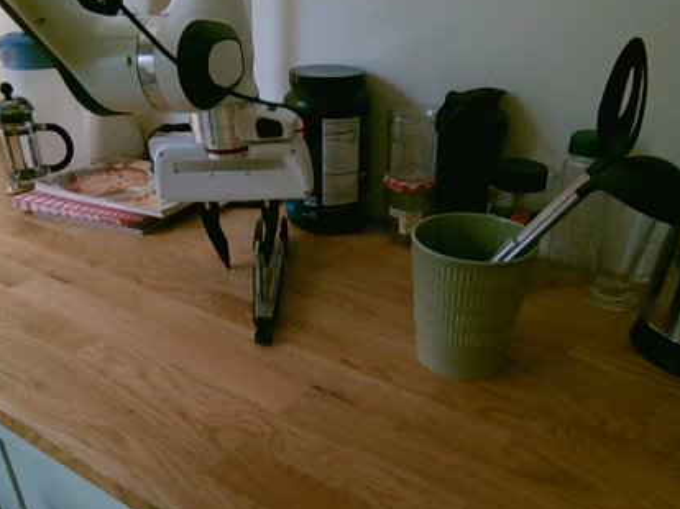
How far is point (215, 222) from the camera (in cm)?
84.0
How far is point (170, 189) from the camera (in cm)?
81.5
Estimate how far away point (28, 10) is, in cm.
57.2
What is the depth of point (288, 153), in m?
0.77
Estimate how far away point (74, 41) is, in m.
0.63
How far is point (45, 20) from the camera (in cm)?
59.0
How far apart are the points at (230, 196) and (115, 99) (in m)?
0.19
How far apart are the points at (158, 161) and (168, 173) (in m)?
0.02
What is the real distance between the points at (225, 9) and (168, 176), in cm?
21.4
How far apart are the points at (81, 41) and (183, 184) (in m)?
0.21
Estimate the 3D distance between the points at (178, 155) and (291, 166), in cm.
14.1
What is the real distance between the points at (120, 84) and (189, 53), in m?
0.08
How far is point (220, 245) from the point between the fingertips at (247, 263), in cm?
4.5
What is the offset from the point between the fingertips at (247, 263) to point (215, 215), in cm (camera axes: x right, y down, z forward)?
-3.5, -5.7, -4.4
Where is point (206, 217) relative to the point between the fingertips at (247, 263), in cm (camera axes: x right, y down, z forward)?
-4.8, -5.5, -4.2
